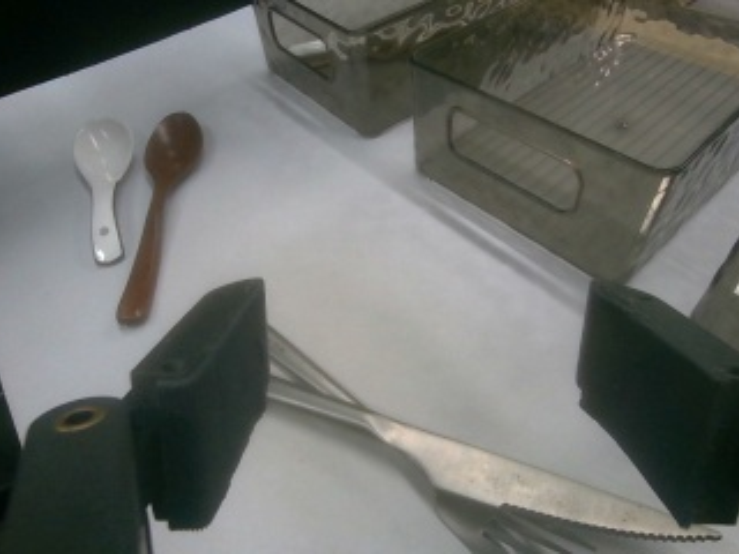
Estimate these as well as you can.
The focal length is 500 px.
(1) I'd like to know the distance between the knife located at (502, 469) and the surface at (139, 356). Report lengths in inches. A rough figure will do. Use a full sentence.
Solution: Measured point to point, the knife located at (502, 469) and the surface at (139, 356) are 7 in apart.
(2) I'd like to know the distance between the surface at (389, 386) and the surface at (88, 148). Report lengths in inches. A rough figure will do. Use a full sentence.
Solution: Measured point to point, the surface at (389, 386) and the surface at (88, 148) are 11 in apart.
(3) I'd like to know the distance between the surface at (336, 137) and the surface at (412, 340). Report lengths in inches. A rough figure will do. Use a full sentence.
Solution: Measured point to point, the surface at (336, 137) and the surface at (412, 340) are 7 in apart.
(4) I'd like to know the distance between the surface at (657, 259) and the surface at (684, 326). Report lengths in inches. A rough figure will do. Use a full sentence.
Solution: Measured point to point, the surface at (657, 259) and the surface at (684, 326) are 8 in apart.
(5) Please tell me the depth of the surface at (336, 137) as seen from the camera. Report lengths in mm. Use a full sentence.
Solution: The surface at (336, 137) is at a depth of 363 mm.
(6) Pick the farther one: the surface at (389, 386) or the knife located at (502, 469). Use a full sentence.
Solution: As for the surface at (389, 386) and the knife located at (502, 469), the farther away is the surface at (389, 386).
